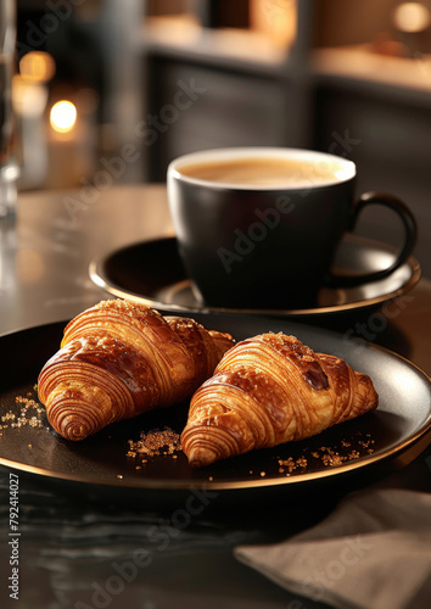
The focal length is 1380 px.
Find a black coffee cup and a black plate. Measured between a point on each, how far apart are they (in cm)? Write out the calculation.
Black coffee cup: at (269, 223), depth ≈ 60.9 cm
Black plate: at (177, 292), depth ≈ 65.9 cm
Gap in the image plane ≈ 5.2 cm
Depth gap = 65.9 - 60.9 = 5.0 cm
Total distance = √(gap in the image plane² + depth gap²) = √(5.2² + 5.0²) = 7.2 cm
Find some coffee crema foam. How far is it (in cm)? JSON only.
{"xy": [266, 172], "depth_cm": 68.7}
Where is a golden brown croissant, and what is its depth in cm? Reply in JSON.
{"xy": [123, 366], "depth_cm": 50.4}
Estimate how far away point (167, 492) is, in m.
0.45
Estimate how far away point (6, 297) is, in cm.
65.3
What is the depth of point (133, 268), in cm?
67.1
